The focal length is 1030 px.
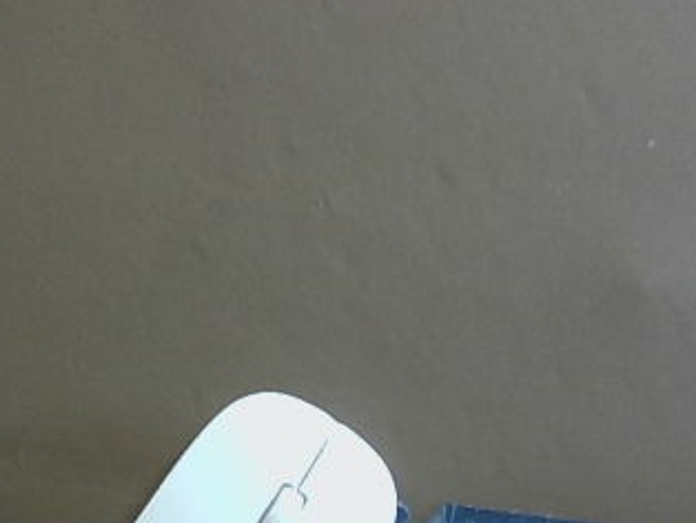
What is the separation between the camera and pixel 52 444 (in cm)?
26.2

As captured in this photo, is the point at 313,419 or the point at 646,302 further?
the point at 646,302

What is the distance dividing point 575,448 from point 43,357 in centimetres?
14.2

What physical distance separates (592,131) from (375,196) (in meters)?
0.059

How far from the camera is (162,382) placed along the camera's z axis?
0.266m

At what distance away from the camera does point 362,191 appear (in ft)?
0.899

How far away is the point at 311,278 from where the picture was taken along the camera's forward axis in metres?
0.271

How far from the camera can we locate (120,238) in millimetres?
267

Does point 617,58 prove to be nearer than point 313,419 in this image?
No

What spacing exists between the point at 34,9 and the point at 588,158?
149 mm

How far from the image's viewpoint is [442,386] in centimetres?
27.3

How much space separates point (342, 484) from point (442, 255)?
6.6 centimetres

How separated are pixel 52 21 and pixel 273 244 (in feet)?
0.267

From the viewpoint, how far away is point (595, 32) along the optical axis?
28.3cm

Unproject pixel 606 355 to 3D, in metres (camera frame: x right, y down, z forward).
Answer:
(0.068, 0.025, 0.278)

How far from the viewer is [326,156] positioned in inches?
10.78

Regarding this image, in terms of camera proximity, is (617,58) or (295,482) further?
(617,58)

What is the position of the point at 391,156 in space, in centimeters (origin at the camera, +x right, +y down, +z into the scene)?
(1.1, -2.7, 27.5)

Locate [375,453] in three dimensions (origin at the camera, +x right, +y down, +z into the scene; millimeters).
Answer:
(7, 50, 270)

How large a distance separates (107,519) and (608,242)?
0.493 feet

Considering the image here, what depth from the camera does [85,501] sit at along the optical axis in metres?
0.261
